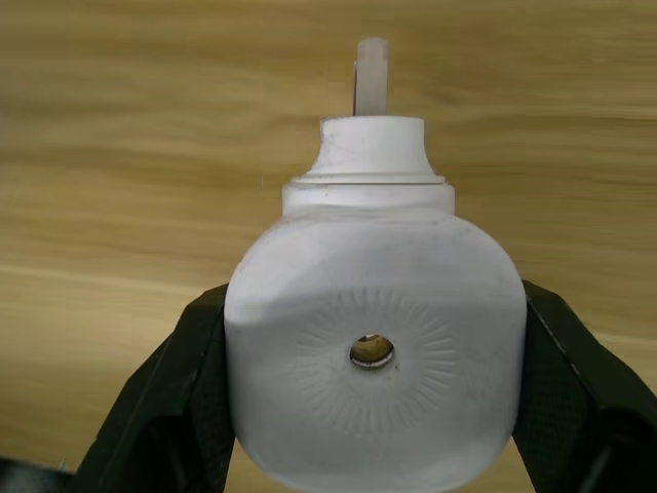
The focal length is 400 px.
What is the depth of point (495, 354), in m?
0.073
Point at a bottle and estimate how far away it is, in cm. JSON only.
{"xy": [375, 310], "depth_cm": 7.1}
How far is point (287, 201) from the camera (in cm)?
8.1
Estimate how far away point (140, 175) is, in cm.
18.1
